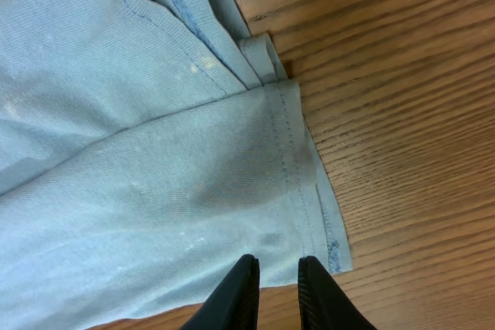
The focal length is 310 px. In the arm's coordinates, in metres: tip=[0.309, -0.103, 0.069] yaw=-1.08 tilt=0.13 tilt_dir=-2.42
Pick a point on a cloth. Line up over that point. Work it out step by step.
Cloth: pixel (154, 178)
Spot straight below the gripper: (274, 152)
Gap right in the picture: about -0.064 m
Gap up in the picture: about -0.013 m
Picture right, in the arm's axes = (cos(yaw), sin(yaw)) = (cos(-1.08), sin(-1.08)) = (0.471, -0.882)
Picture up, in the arm's axes = (-sin(yaw), cos(yaw)) = (0.882, 0.471)
Move = gap right * picture right + gap up * picture up = -0.064 * (0.471, -0.882) + (-0.013) * (0.882, 0.471) = (-0.042, 0.050) m
Goal = tip + move = (0.309, -0.103) + (-0.042, 0.050) = (0.267, -0.053) m
Distance to move = sqrt((-0.042)^2 + 0.050^2) = 0.065 m
Lined up already (within 0.02 m)? 0.065 >= 0.02, so no
